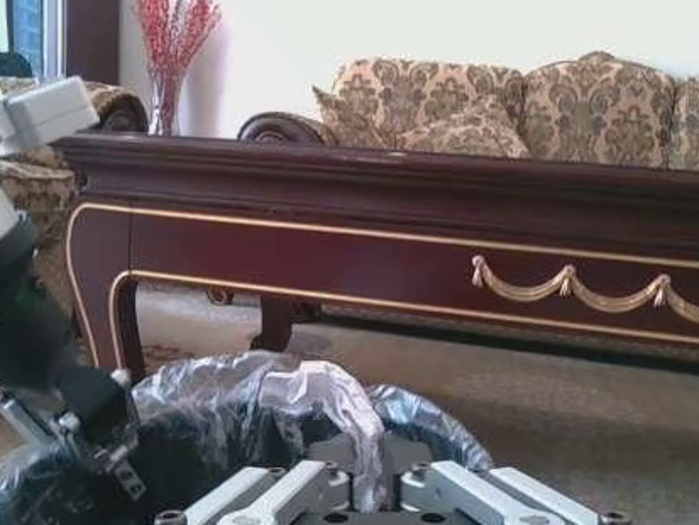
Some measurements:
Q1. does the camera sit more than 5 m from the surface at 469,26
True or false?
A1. False.

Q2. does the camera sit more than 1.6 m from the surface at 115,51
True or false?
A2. True.

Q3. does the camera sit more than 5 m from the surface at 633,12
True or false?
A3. False.

